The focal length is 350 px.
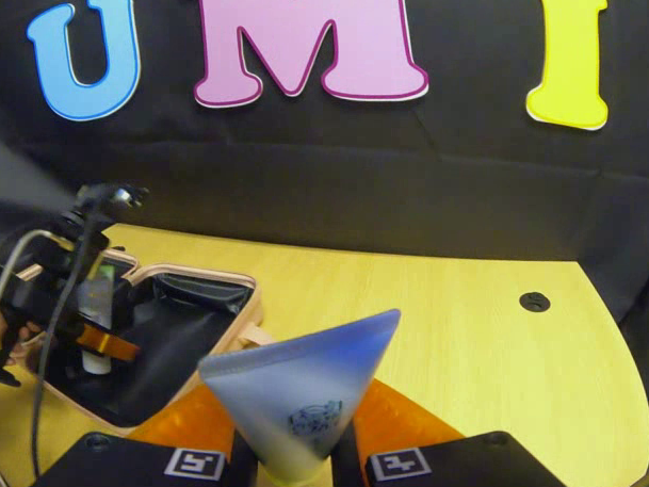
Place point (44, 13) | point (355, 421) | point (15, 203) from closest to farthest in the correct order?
1. point (355, 421)
2. point (44, 13)
3. point (15, 203)

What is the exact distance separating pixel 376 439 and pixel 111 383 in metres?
0.392

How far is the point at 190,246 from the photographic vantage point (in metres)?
0.707

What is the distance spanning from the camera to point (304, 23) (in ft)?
1.243

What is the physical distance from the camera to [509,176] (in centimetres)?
48.1

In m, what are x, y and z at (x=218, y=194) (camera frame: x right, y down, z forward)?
(-0.197, -0.103, 0.611)

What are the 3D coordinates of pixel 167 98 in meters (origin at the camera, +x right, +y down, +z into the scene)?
(-0.258, -0.273, 0.479)

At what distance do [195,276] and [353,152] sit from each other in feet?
1.057

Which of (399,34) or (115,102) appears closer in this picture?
(399,34)

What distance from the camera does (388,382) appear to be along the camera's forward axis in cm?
37.7

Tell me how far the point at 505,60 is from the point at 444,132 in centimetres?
16.1

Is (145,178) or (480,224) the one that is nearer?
(480,224)

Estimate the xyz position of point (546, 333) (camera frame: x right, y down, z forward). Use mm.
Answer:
(330, 156, 414)

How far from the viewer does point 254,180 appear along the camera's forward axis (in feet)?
1.880

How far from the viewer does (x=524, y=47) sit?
352 mm

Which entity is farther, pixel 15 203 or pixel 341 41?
pixel 15 203

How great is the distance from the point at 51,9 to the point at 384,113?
27.89 inches

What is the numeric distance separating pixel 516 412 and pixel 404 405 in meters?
0.316

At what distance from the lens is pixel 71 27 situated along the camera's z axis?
0.387 meters

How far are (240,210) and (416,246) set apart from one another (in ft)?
1.103

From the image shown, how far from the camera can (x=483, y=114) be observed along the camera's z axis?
42.8 centimetres

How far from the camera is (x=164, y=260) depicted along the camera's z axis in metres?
0.654

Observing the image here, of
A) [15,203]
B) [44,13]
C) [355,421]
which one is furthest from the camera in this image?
[15,203]
